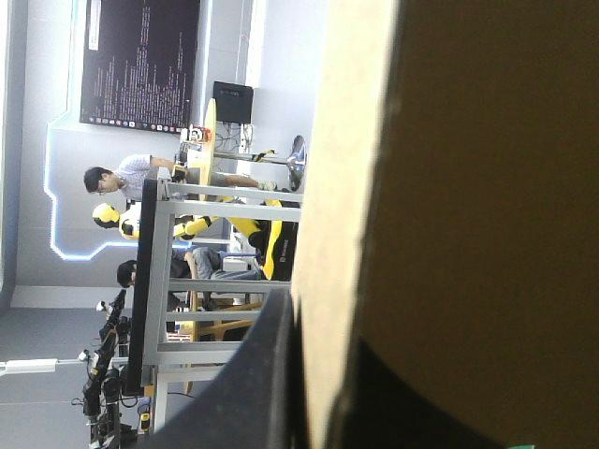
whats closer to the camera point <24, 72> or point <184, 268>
Should be point <184, 268>.
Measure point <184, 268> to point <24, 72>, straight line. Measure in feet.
I get 9.5 ft.
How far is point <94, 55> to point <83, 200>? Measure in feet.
Roughly 5.5 ft.
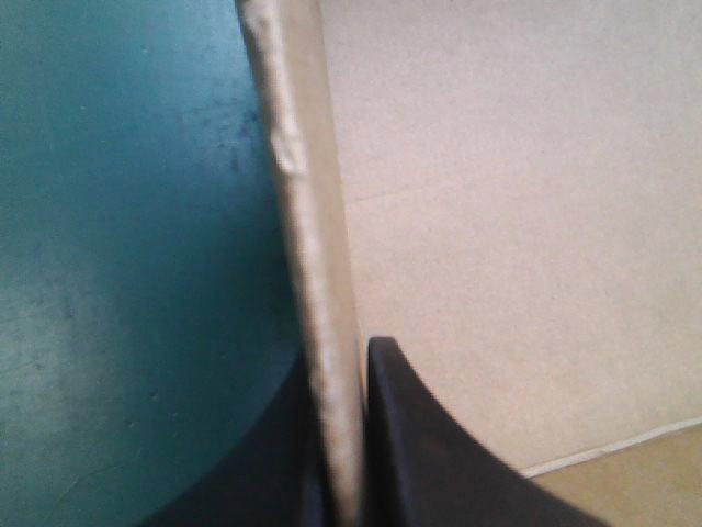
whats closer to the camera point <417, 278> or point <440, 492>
Should be point <440, 492>.
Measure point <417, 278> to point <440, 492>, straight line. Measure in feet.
I get 0.4 ft.
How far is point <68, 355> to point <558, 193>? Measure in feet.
Roughly 0.6 ft.
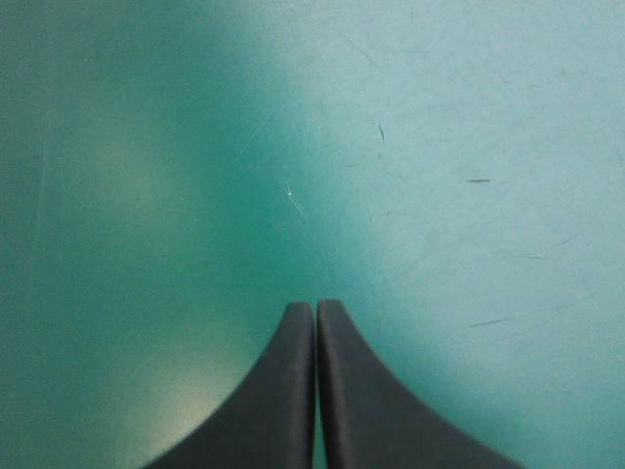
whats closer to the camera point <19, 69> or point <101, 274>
Should be point <101, 274>.
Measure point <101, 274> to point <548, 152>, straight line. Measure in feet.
I get 0.7 ft.
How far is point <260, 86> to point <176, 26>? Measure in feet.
Roughly 0.2 ft.
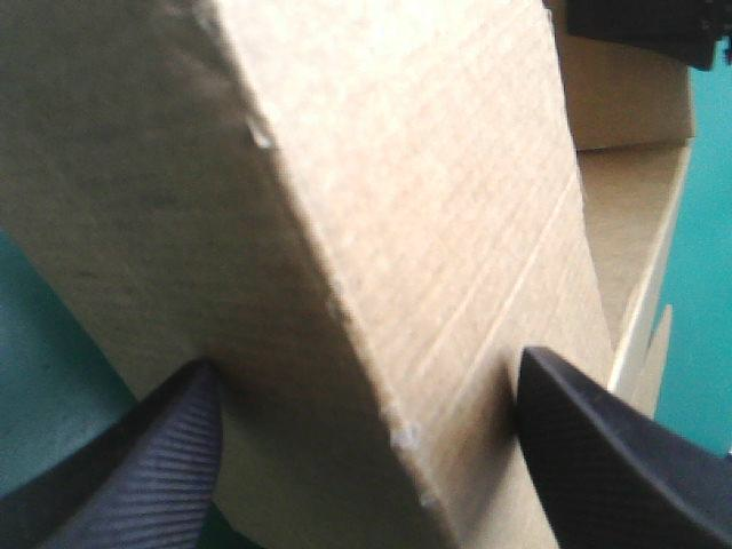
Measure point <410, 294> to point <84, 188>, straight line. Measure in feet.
I get 0.2 ft.
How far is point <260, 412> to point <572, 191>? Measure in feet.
Roughly 0.4 ft.
